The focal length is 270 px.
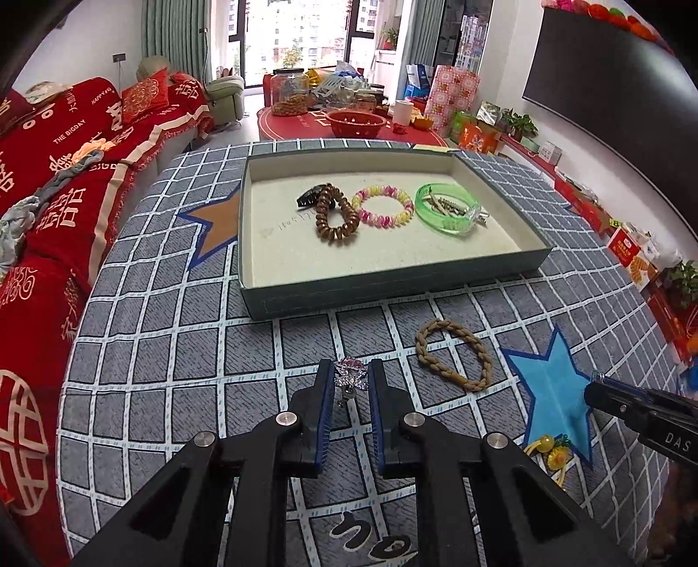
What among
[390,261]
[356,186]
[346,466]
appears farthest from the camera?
[356,186]

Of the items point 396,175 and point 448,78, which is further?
point 448,78

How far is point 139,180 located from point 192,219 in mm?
975

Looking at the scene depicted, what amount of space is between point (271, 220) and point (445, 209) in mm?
189

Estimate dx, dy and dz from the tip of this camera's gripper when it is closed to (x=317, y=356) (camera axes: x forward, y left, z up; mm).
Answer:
(36, 22, -2)

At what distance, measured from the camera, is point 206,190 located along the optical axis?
0.28 meters

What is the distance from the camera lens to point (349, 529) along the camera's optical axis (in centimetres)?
10.4

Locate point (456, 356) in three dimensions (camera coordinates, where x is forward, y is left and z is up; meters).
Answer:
(0.176, -0.073, -0.041)

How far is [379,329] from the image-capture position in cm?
18.4

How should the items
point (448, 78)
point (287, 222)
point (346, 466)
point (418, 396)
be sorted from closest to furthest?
point (346, 466), point (418, 396), point (287, 222), point (448, 78)

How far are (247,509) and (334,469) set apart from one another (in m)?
0.10

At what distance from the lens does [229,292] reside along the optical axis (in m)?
0.19

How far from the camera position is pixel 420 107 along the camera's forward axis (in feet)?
6.84

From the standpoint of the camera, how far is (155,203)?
26.1 centimetres

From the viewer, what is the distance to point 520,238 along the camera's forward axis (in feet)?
0.86

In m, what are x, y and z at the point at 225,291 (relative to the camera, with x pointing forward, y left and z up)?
(0.191, 0.098, 0.006)

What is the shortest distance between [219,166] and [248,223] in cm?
18.9

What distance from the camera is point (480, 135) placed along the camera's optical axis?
5.834ft

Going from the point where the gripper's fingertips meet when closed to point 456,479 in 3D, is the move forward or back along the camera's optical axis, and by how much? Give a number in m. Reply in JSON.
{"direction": "back", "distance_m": 0.080}

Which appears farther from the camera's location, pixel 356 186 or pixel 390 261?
pixel 356 186

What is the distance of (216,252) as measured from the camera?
21.6 cm

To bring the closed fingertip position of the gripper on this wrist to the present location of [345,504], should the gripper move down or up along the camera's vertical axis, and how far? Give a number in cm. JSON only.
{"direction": "down", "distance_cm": 7.6}

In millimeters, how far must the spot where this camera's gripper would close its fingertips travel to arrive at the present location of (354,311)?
66

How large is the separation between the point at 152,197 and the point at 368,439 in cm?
37.1

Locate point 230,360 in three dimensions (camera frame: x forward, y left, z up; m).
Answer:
(0.158, 0.079, -0.040)

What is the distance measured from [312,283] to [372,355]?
0.06 m

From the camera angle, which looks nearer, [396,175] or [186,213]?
[186,213]
